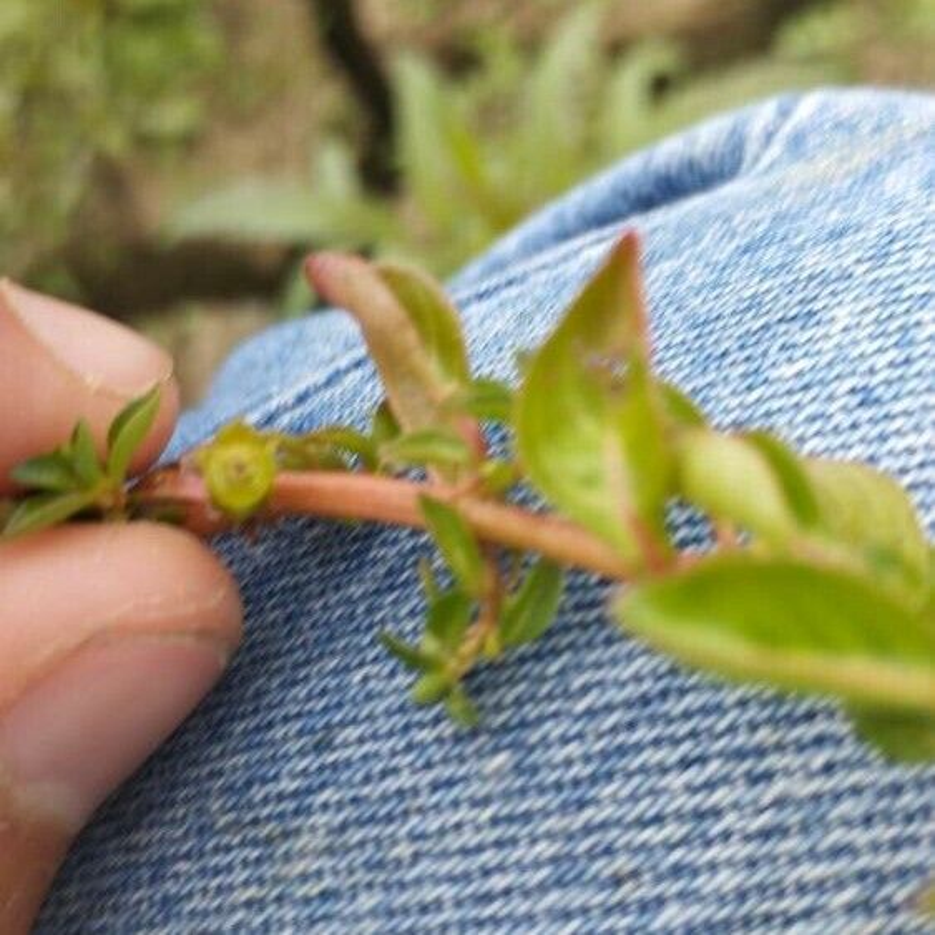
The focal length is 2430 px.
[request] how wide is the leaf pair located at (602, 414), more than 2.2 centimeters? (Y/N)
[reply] N
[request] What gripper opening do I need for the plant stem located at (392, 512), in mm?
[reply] 3 millimeters
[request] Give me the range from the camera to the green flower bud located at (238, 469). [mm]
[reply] 182 millimeters
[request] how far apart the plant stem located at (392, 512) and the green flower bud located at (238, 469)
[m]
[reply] 0.013 meters
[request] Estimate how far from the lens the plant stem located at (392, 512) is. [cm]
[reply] 17.7 centimeters
